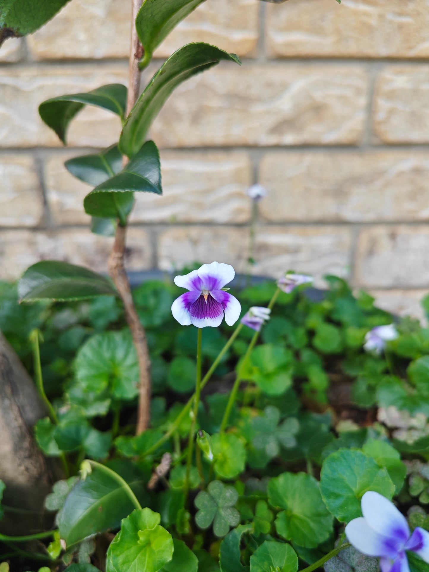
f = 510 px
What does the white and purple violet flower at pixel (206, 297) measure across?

about 0.026 m

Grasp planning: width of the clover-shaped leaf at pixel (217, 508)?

about 0.015 m

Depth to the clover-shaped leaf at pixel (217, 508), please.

about 0.208 m

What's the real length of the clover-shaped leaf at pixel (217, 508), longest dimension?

about 0.022 m

